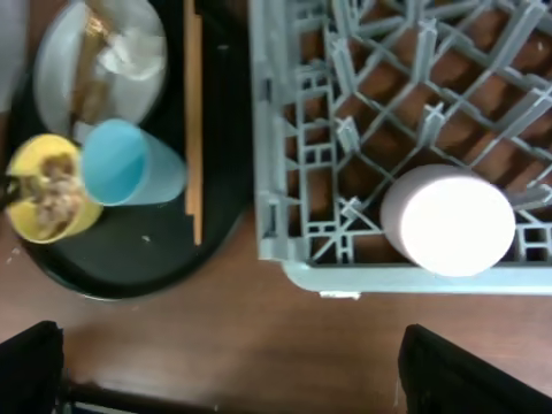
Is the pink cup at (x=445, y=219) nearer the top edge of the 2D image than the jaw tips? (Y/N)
Y.
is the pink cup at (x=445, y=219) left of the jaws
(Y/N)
N.
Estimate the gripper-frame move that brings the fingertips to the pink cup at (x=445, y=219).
Right by 11.8 centimeters; down by 2.0 centimeters; forward by 11.2 centimeters.
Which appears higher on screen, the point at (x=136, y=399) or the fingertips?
The fingertips.
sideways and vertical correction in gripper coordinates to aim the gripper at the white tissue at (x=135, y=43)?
Left by 10.0 centimeters; up by 6.5 centimeters.
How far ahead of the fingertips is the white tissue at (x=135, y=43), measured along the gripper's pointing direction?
Roughly 35.1 centimeters.
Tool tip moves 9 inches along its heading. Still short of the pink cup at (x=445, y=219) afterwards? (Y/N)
N.
